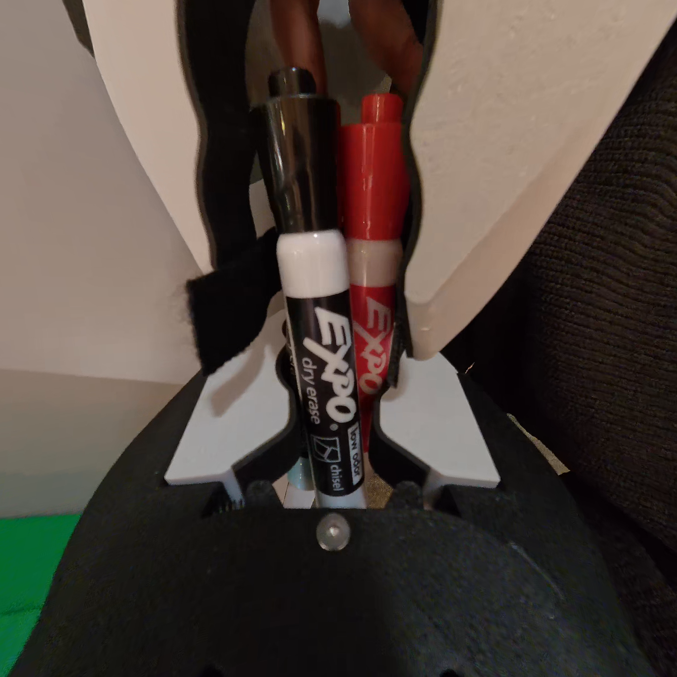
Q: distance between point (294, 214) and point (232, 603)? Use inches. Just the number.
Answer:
2.7
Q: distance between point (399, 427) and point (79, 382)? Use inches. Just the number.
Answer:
6.3
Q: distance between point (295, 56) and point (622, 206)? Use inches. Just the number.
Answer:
7.3
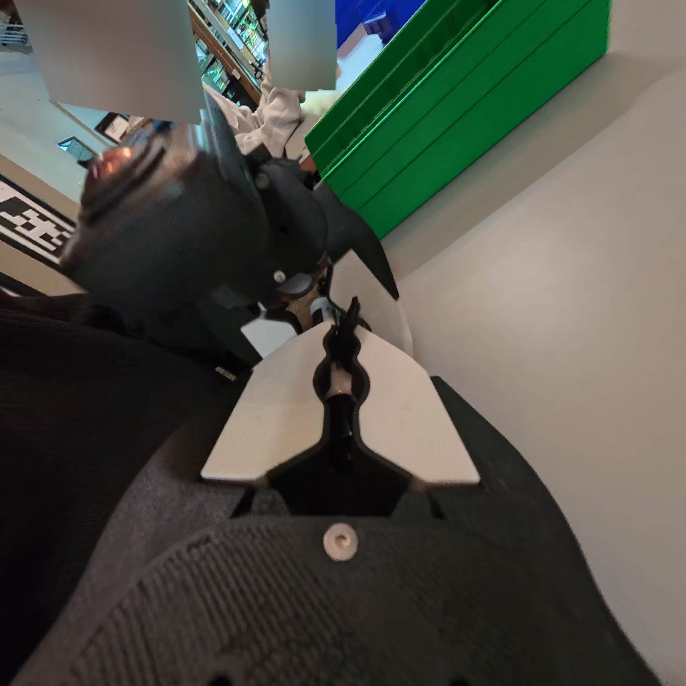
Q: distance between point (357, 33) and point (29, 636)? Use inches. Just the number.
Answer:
57.7
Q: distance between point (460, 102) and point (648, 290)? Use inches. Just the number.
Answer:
8.9
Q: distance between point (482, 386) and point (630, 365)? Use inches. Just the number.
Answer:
2.9
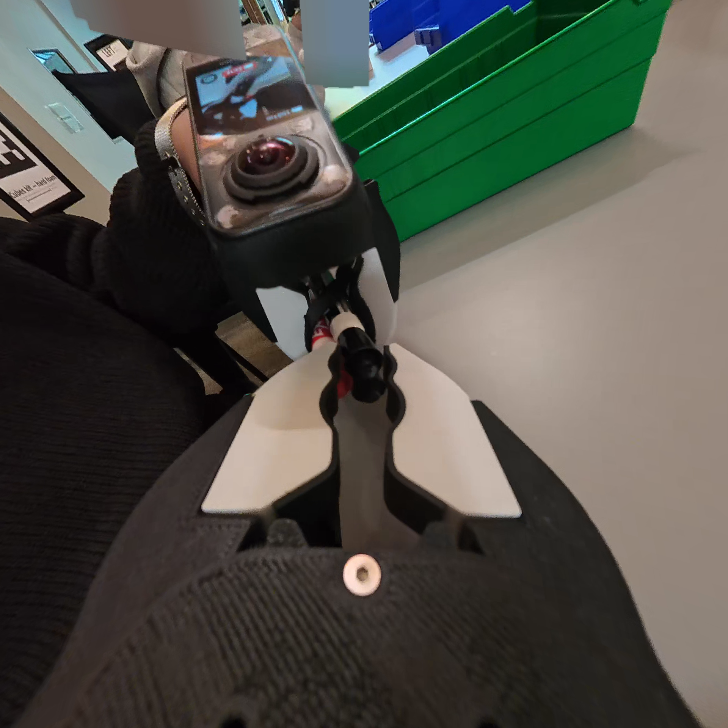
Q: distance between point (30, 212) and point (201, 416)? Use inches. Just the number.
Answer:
31.9
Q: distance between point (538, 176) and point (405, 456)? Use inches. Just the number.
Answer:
14.1
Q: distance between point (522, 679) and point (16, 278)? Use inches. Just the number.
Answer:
14.7
